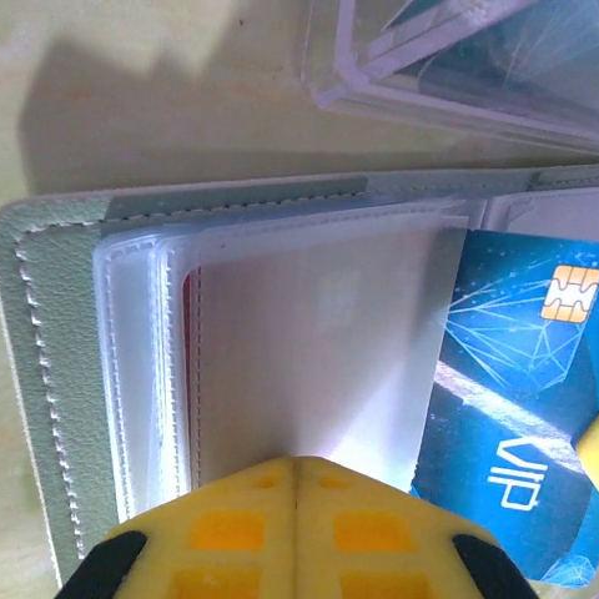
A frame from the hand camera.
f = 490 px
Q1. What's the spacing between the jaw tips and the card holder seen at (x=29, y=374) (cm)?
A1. 5.0 centimetres.

